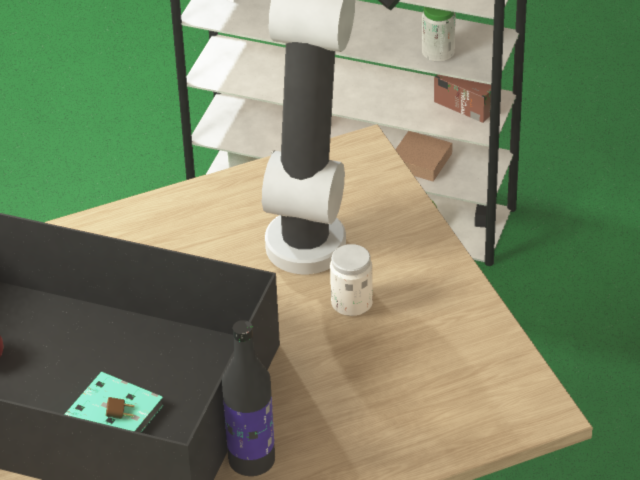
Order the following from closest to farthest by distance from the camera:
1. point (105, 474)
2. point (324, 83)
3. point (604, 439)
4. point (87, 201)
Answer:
1. point (105, 474)
2. point (324, 83)
3. point (604, 439)
4. point (87, 201)

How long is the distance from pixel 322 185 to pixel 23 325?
0.57 meters

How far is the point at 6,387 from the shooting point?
3.55m

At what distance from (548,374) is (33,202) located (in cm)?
187.8

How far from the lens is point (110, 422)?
11.349ft

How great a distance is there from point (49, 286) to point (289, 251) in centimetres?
42.5

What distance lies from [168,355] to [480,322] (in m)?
0.54

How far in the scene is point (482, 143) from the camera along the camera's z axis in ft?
15.20

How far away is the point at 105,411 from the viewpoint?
3477 mm

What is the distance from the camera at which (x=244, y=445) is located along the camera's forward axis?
131.84 inches

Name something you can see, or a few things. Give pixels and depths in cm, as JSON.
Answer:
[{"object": "jar", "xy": [351, 280], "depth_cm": 359.5}]

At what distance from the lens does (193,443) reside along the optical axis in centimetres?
324.7

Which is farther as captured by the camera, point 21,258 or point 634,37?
point 634,37

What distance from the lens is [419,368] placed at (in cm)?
356.4

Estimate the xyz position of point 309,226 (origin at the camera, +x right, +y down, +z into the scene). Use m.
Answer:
(-0.018, -0.024, 3.698)

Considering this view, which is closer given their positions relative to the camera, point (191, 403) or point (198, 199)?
point (191, 403)

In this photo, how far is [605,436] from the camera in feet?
14.65

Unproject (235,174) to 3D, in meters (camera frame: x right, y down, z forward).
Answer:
(-0.157, -0.122, 3.942)
